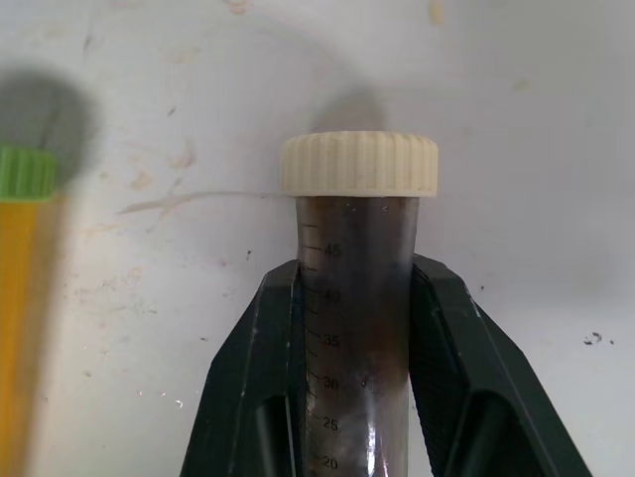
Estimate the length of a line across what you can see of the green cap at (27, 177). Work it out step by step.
Physical span ≈ 1.2 cm
Edge pixels: (27, 148), (27, 201)
Apparent span = 201 − 148 = 53 px
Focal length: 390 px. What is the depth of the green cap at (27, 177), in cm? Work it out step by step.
Distance from the camera = focal length × physical span ÷ apparent span = 390 × 1.2 ÷ 53 = 8.8 cm
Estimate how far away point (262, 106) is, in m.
0.102
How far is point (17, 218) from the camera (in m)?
0.096
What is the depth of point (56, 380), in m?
0.116
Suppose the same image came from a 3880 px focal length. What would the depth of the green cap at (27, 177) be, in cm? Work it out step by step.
Distance from the camera = focal length × physical span ÷ apparent span = 3880 × 1.2 ÷ 53 = 87.8 cm
